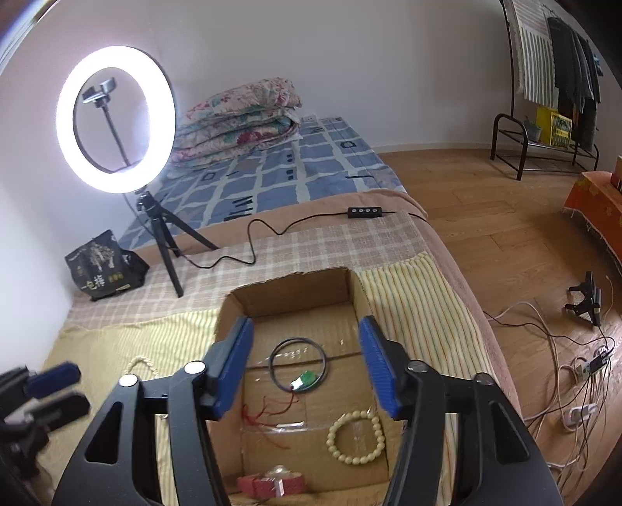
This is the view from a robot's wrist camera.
Tell me: point column 289, row 220 or point column 238, row 144, which is nearer the camera?
point column 289, row 220
Which is nearest the camera out of point column 304, row 106 and point column 259, row 277?
point column 259, row 277
Depth to point column 397, row 143, please.
143.6 cm
depth of point column 412, row 72
106.6 cm
Distance from camera to point column 382, row 458: does it exceed 30 cm? Answer yes or no.
no
